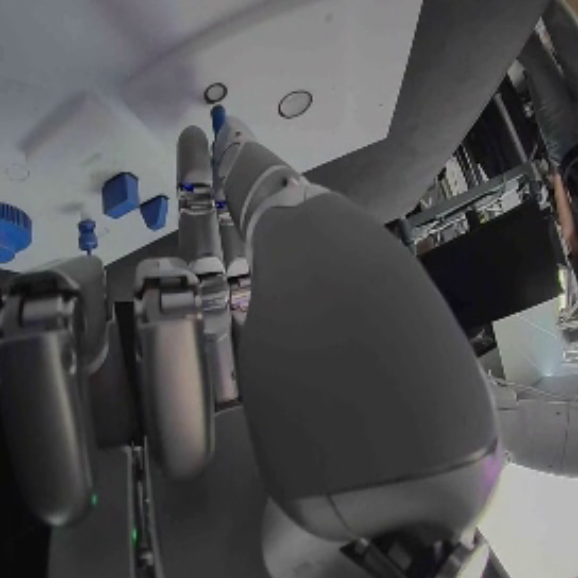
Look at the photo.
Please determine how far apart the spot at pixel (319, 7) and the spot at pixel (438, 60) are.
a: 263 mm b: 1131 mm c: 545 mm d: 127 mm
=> d
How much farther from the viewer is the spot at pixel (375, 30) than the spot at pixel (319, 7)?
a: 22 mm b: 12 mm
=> a
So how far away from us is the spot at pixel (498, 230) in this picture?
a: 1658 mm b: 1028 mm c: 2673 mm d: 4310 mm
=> b
